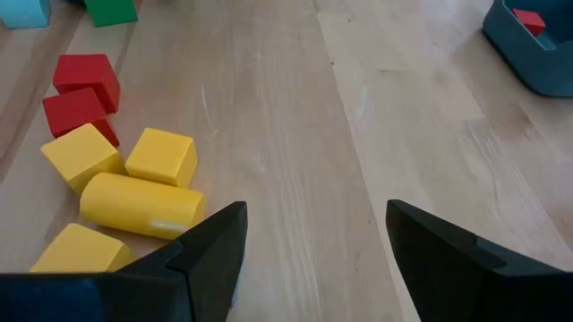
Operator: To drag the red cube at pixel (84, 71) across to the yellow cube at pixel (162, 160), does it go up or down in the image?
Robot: Down.
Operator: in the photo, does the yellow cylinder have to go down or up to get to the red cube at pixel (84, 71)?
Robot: Up.
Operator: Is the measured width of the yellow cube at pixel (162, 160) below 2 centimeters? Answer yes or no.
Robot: No.
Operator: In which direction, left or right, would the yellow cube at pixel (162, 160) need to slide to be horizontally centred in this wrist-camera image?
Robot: Right.
